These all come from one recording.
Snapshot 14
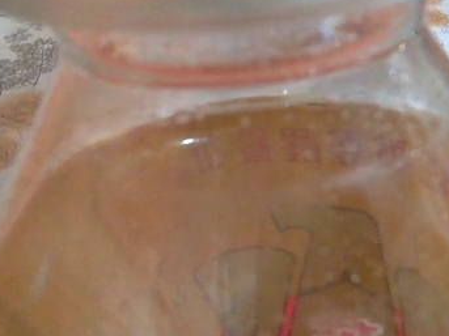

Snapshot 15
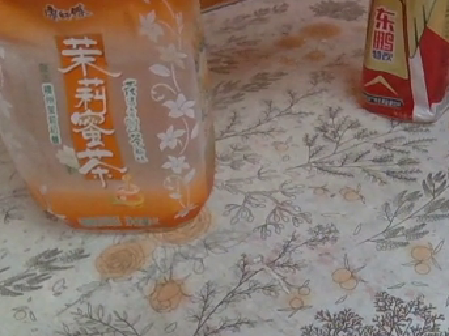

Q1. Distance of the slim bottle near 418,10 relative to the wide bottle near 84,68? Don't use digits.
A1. two hundred seven millimetres

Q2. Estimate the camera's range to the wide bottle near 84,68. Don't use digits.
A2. two hundred forty-three millimetres

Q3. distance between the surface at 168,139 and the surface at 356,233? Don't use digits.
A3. one hundred eighteen millimetres

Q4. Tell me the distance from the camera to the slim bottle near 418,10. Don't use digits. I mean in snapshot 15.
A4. three hundred eighteen millimetres

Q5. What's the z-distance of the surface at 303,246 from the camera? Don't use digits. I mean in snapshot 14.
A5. one hundred ninety-seven millimetres

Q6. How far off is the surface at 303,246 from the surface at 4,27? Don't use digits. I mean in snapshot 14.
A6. three hundred thirteen millimetres

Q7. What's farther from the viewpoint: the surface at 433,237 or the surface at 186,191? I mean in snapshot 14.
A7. the surface at 186,191

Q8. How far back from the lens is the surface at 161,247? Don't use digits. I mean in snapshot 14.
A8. two hundred three millimetres

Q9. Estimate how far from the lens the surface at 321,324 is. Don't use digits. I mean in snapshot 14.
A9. one hundred sixty-one millimetres

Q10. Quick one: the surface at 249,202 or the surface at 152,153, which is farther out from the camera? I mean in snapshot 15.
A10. the surface at 249,202

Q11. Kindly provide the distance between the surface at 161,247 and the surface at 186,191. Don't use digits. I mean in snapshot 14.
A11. forty-three millimetres

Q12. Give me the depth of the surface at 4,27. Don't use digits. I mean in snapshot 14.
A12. four hundred eight millimetres

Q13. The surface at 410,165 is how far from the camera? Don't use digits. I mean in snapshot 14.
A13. two hundred thirty-seven millimetres

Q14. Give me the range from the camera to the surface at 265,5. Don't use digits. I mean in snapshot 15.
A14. five hundred seventy-eight millimetres

